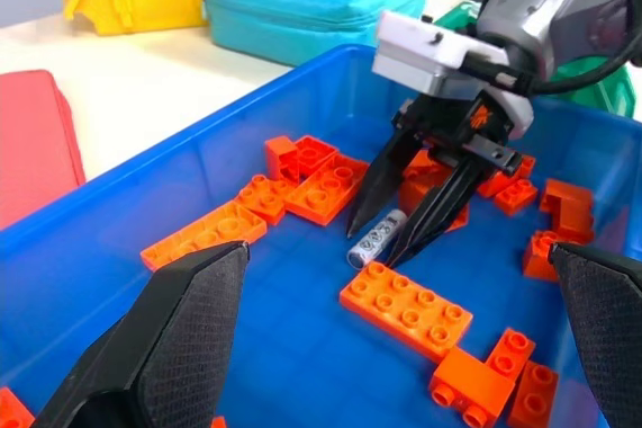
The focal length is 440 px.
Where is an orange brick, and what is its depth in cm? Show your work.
Location: (421, 319)
Opposite edges: (355, 277), (457, 341)
Size in the image = sqrt((457 - 355)^2 + (341 - 277)^2) = 120 px
Real size: about 5.9 cm
Distance from the camera = focal length * real size / size in the image = 440 * 5.9 / 120 = 21.6 cm
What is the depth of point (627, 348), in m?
0.072
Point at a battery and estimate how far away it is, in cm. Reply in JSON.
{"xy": [378, 238], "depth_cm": 24.8}
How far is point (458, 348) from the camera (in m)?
0.195
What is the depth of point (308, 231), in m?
0.266
